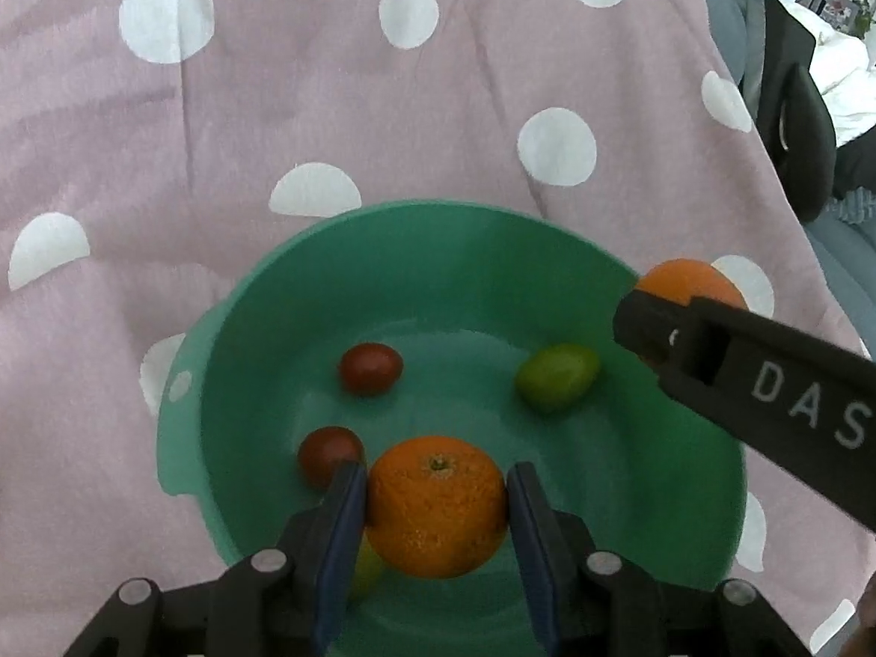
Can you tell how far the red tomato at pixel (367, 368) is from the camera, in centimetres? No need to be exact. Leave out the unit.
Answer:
21
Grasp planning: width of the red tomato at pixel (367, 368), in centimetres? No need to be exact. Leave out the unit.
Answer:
3
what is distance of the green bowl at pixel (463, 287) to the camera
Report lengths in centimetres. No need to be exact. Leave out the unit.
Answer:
23
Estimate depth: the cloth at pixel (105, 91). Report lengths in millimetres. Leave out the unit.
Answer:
187
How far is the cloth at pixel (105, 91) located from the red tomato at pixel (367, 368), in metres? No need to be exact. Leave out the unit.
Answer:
0.24
